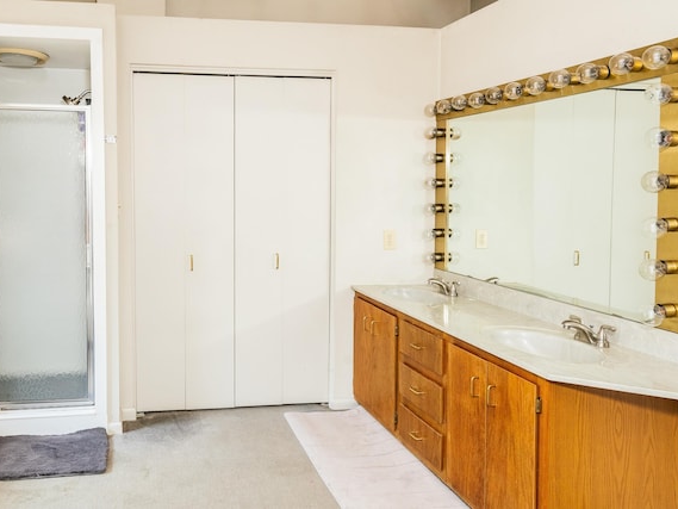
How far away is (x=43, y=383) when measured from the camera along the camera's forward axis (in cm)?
418

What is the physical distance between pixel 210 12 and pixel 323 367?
2.36 m

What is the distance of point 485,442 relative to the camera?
2882 millimetres

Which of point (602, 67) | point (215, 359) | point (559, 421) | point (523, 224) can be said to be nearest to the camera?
point (559, 421)

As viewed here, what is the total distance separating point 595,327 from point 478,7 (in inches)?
115

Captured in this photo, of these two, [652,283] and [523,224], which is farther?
[523,224]

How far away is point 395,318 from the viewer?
3907 mm

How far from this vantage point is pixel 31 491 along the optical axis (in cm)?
337

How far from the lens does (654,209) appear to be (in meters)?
2.77

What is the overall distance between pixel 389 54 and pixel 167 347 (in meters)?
2.15

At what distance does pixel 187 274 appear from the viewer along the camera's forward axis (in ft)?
14.8

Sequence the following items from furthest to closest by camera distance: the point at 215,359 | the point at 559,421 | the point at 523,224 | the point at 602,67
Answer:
the point at 215,359 → the point at 523,224 → the point at 602,67 → the point at 559,421

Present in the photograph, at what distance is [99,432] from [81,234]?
1058 millimetres

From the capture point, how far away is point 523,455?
2598 mm

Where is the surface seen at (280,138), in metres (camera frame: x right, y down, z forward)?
(-0.35, -0.68, 4.58)

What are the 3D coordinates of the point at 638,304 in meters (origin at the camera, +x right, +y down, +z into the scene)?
(1.09, 0.18, 2.84)

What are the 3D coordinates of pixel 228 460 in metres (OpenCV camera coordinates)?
(-0.54, 1.01, 3.77)

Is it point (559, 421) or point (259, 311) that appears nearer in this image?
point (559, 421)

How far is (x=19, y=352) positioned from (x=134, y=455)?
0.89 m

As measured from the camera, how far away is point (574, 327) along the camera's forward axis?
9.84ft

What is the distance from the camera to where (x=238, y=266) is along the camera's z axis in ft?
15.0

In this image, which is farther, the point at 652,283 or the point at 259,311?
the point at 259,311

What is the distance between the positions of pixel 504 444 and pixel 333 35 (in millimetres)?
2713
